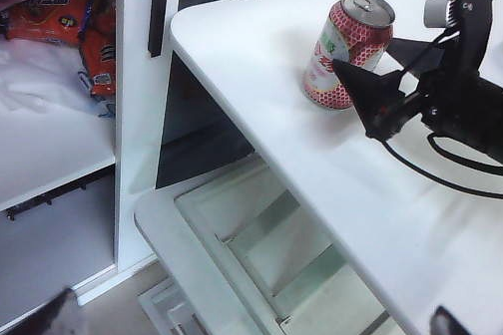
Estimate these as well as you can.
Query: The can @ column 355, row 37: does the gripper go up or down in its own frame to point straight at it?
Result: down
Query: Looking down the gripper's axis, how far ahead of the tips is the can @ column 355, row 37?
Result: 33.9 cm
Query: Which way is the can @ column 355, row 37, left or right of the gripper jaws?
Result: right
